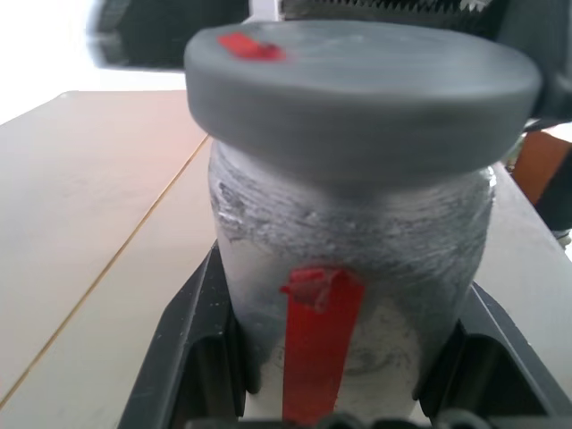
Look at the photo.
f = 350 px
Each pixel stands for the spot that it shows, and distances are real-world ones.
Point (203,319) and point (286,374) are 0.017 m apart.
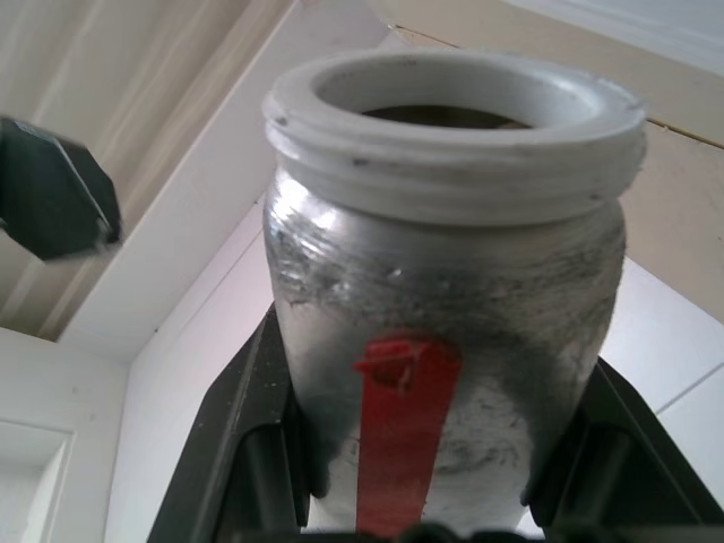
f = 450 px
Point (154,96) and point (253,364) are 0.919 m apart.
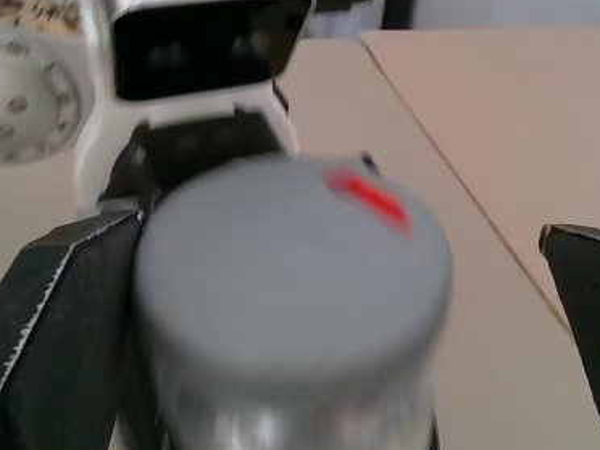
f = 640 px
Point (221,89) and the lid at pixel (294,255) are 0.070 m apart.
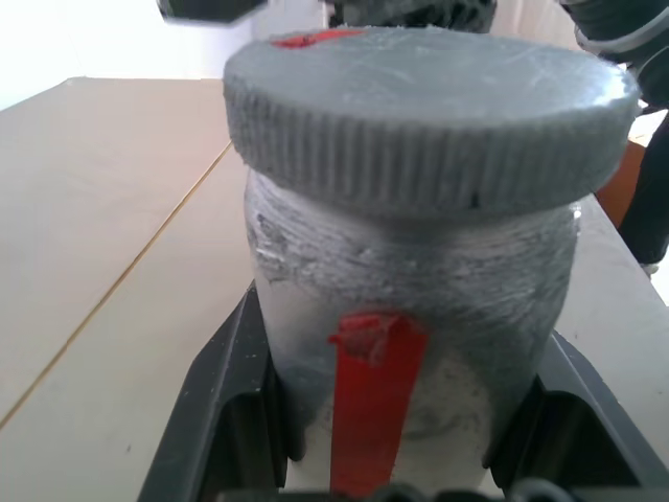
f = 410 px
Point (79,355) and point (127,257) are 0.097 m apart.
